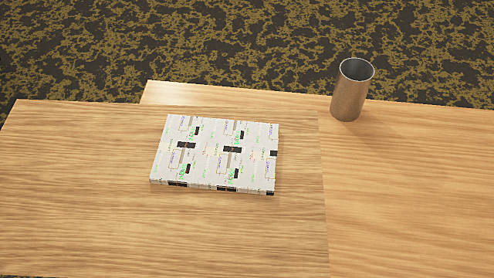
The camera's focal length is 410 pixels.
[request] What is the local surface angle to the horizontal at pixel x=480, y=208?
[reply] 0°
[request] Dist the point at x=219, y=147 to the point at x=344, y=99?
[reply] 0.245 m
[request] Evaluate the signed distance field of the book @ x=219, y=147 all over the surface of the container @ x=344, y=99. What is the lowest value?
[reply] 0.111 m
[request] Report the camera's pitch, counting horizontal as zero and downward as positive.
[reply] 53°
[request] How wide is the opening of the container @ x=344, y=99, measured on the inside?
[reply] 0.058 m
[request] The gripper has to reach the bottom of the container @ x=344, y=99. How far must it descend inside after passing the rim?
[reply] 0.109 m
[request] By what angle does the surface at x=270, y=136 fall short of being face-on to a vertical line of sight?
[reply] 0°
